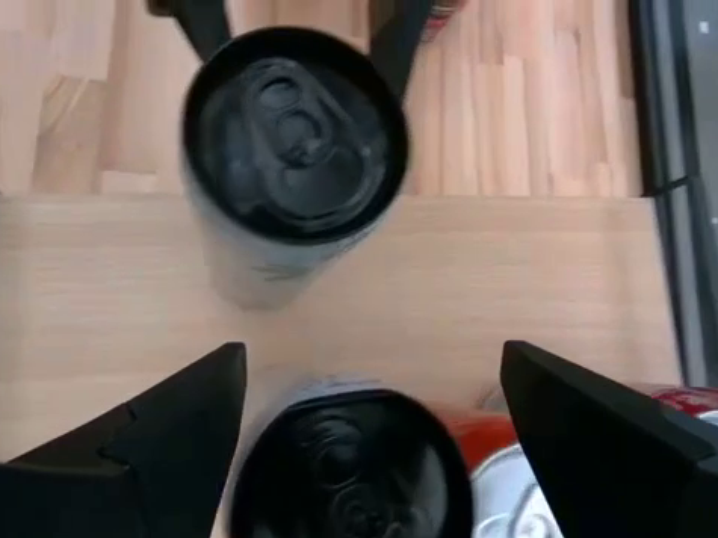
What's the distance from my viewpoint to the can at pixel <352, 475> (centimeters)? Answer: 9.8 cm
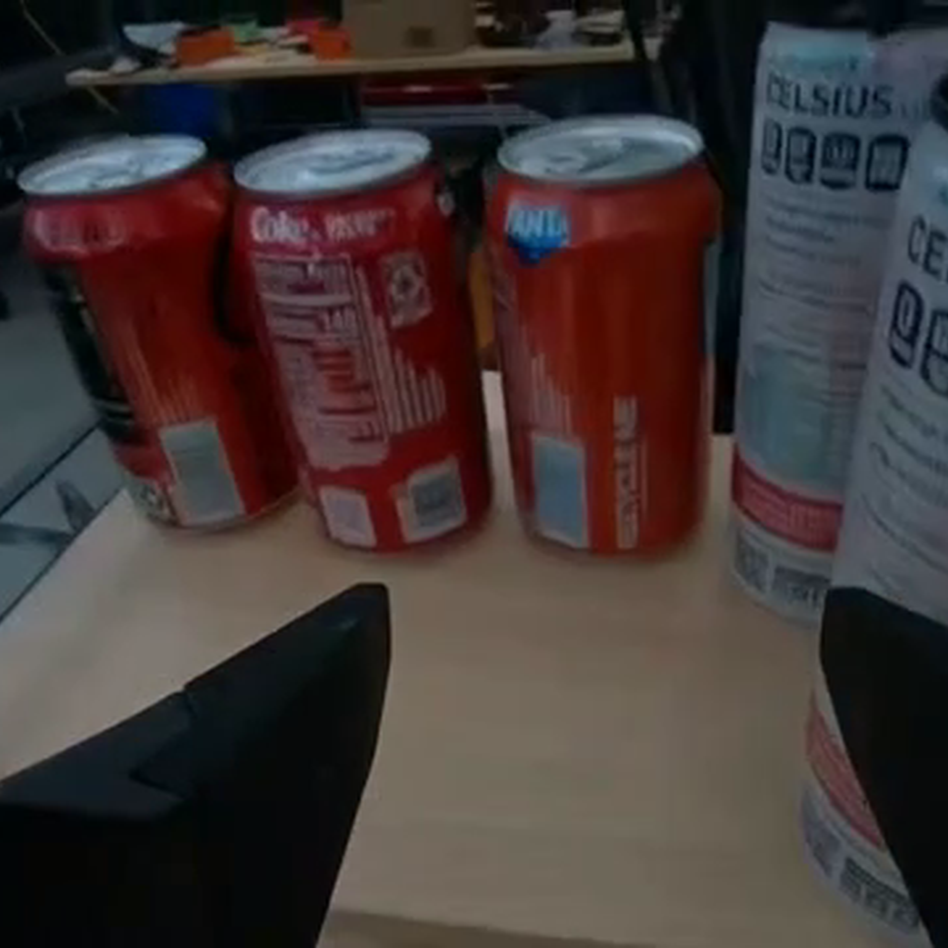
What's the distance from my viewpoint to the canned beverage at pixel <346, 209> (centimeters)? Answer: 21.7 cm
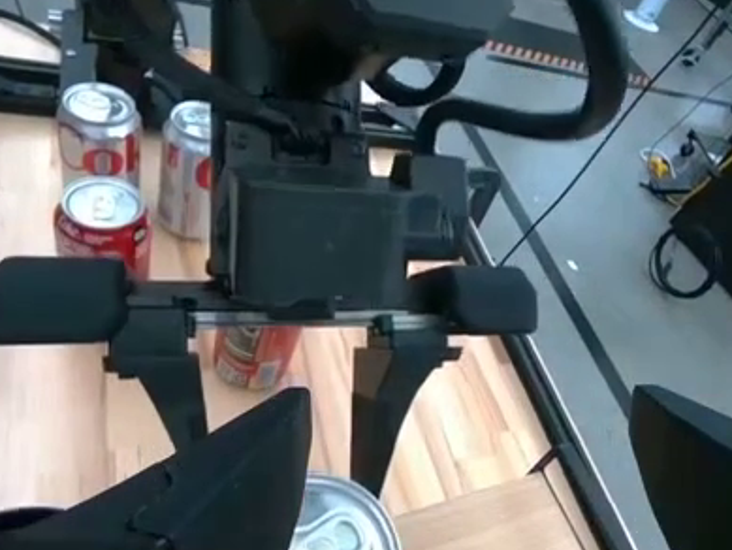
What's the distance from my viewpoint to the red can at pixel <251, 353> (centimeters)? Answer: 48.1 cm
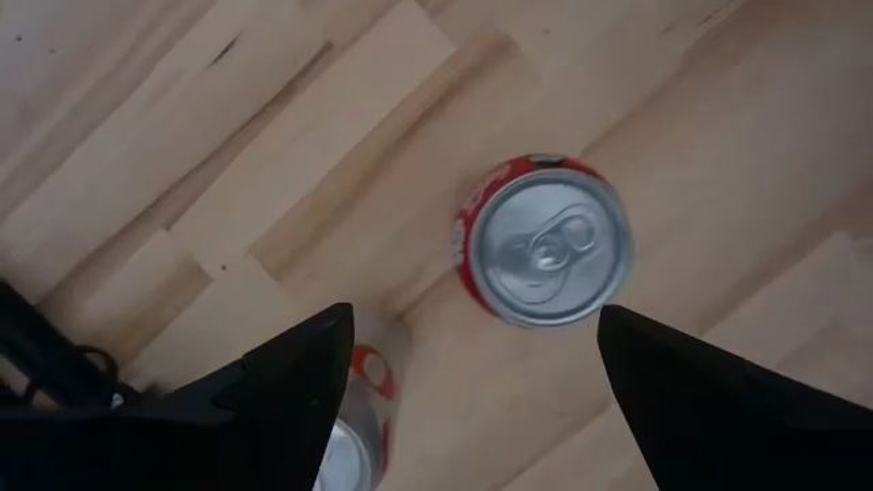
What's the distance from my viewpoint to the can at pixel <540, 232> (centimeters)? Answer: 14.7 cm
